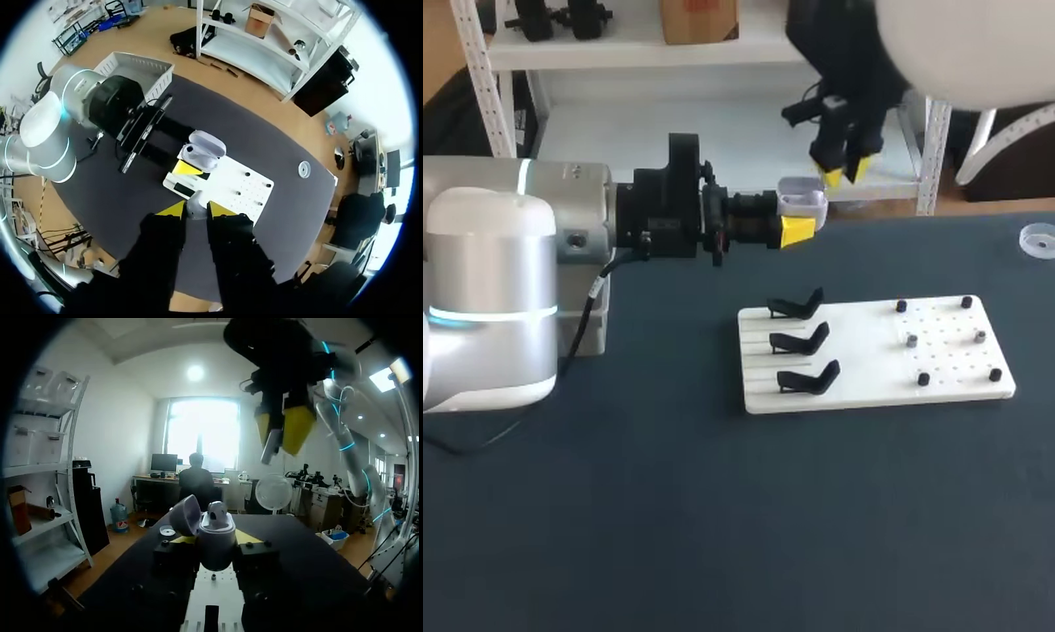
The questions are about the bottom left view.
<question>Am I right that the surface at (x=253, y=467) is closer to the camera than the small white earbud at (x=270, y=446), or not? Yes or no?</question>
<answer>No.</answer>
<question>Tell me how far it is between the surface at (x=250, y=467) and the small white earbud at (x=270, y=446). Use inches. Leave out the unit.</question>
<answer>109.0</answer>
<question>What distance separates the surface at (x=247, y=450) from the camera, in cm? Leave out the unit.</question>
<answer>275.5</answer>
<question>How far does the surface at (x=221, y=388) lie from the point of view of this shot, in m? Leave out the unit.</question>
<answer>2.286</answer>
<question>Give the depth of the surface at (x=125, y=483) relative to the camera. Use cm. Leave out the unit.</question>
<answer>201.5</answer>
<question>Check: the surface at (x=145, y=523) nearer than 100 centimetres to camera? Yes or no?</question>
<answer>No.</answer>
